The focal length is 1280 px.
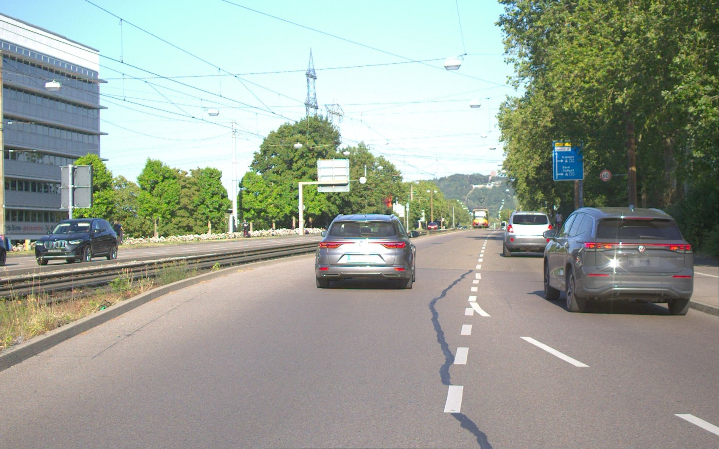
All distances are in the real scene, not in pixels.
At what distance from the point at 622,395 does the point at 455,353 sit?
3.10 meters

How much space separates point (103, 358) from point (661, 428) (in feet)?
19.7

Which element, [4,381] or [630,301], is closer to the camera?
[4,381]

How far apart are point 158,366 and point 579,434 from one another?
487 centimetres

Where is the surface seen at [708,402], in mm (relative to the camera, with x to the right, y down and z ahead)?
(2861, 1482, 10458)

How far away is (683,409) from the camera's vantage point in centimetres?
1006

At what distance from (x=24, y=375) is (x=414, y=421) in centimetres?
406

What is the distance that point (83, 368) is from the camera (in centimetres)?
1206

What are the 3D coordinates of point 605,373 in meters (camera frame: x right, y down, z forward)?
(2.36, 1.45, 12.19)

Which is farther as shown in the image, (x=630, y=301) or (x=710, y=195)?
(x=710, y=195)

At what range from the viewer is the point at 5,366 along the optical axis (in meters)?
11.4

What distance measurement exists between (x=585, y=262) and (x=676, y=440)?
10688 millimetres

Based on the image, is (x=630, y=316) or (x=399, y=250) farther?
(x=399, y=250)

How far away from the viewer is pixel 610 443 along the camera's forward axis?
8501mm

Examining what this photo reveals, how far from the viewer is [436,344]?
47.8ft

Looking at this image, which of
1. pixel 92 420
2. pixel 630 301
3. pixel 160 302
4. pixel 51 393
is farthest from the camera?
pixel 160 302

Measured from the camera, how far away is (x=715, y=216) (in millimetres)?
46827

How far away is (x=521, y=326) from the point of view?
671 inches

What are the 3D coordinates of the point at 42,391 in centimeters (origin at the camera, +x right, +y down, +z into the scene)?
(-260, 141, 1060)

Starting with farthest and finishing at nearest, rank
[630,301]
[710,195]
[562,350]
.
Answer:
[710,195] > [630,301] > [562,350]

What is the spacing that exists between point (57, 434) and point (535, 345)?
24.1 ft

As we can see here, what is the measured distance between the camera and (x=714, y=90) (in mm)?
33113

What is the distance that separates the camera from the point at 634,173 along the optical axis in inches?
3043
